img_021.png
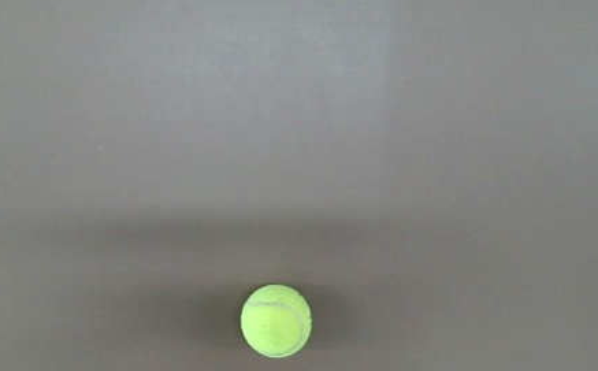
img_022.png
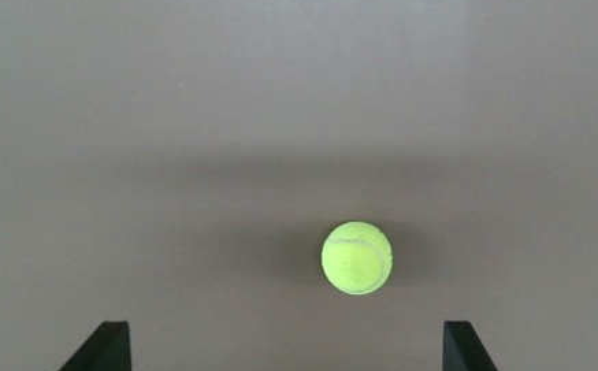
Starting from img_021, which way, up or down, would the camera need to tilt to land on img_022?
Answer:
Down
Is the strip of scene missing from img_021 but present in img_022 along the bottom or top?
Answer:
Bottom
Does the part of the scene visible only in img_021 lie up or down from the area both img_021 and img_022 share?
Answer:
Up
